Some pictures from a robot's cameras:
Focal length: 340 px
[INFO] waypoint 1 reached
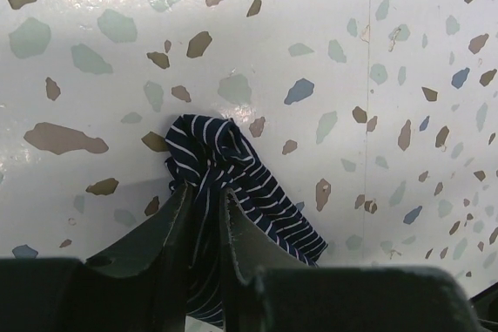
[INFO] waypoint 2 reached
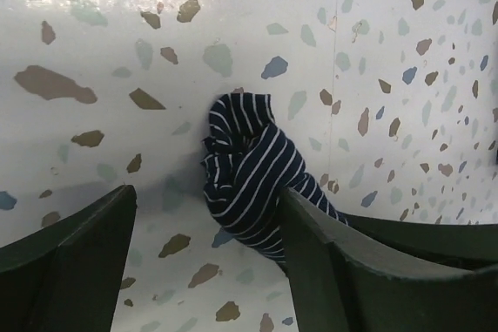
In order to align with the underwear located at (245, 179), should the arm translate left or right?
Right
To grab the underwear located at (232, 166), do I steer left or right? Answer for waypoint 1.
Right
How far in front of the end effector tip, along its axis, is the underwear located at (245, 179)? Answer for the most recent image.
0.010 m
